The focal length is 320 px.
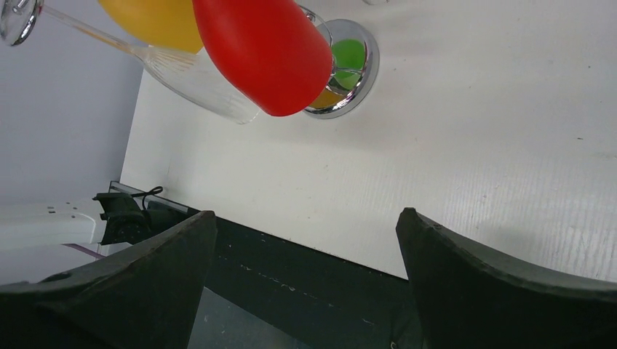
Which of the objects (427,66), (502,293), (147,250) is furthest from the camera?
(427,66)

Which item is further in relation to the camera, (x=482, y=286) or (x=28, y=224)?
(x=28, y=224)

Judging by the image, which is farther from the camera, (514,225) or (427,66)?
(427,66)

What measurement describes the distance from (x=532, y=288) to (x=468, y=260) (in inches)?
0.96

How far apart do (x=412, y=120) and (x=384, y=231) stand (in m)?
0.144

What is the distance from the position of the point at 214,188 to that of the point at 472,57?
46.0 centimetres

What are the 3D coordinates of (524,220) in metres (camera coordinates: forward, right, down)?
(0.316, 0.219, 0.044)

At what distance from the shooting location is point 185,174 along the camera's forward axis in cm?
64.3

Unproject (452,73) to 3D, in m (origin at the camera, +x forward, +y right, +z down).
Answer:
(0.373, 0.172, -0.125)

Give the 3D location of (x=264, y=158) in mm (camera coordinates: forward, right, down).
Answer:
(524, -74, -31)

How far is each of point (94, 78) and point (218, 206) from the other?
19.19 inches

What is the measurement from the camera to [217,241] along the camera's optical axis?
56.5 centimetres

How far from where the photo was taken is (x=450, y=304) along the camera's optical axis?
9.6 cm

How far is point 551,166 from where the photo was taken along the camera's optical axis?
1.013 ft

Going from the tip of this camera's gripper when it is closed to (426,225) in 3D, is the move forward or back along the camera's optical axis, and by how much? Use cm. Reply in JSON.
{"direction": "back", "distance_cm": 3.2}

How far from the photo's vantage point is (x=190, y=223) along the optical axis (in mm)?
122

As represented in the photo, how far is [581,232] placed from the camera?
0.290 m

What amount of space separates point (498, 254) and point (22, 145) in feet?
2.935

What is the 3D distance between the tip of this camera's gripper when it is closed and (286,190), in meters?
0.343

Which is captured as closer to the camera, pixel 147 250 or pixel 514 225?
pixel 147 250

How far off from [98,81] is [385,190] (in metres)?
0.748

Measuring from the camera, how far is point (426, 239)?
0.114 m

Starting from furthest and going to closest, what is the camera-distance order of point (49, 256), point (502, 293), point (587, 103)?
point (49, 256) → point (587, 103) → point (502, 293)

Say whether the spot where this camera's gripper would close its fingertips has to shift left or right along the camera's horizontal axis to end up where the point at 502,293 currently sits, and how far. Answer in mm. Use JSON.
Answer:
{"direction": "right", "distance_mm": 45}

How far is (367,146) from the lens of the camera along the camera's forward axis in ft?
1.388

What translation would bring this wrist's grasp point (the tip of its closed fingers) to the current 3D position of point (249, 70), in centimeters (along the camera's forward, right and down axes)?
(6.8, -4.0, -9.2)

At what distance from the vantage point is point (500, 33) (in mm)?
349
